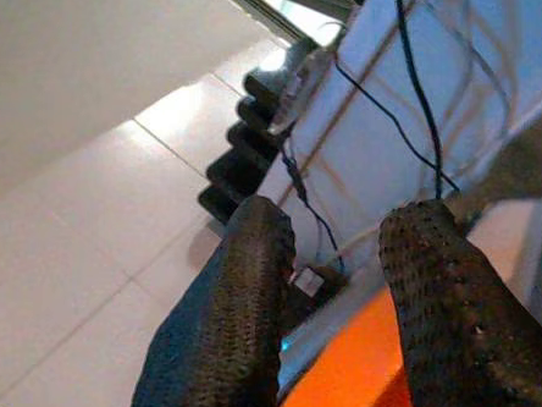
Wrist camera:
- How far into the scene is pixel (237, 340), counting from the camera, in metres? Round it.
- About 0.06m.
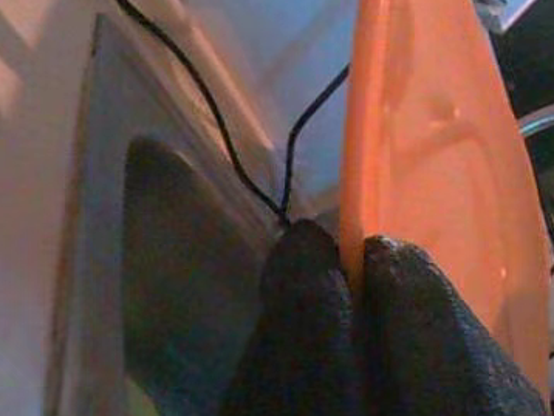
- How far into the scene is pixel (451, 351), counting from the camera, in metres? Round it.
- About 0.07m.
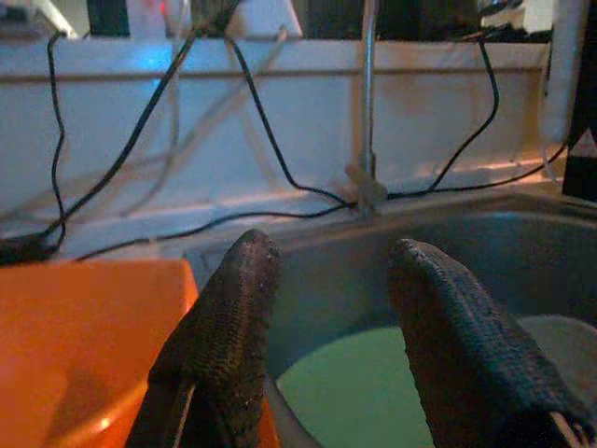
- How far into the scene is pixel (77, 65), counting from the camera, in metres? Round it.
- About 0.39m.
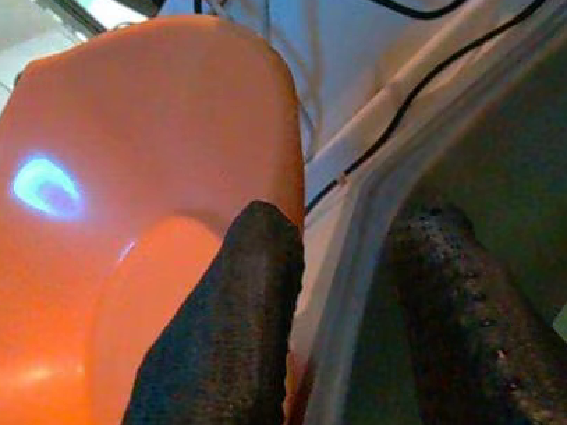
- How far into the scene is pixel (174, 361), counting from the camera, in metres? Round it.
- About 0.06m.
